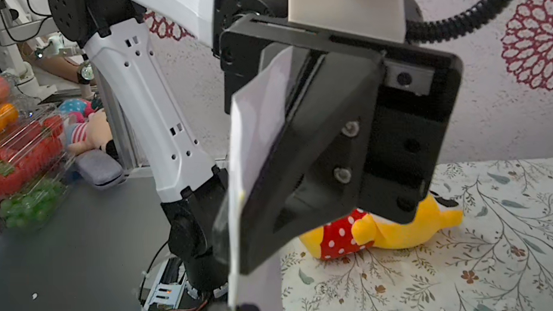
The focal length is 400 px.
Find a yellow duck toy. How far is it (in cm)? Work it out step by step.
Position in the image: (360, 231)
Endpoints: (306, 247), (460, 209)
Size in pixels = sqrt((460 - 306)^2 + (247 - 209)^2) = 159 px
True size: about 19.3 cm
Depth = focal length * true size / size in pixels = 400 * 19.3 / 159 = 48.6 cm
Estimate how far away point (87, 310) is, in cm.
53.2
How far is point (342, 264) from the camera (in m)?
0.52
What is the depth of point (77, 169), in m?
0.82
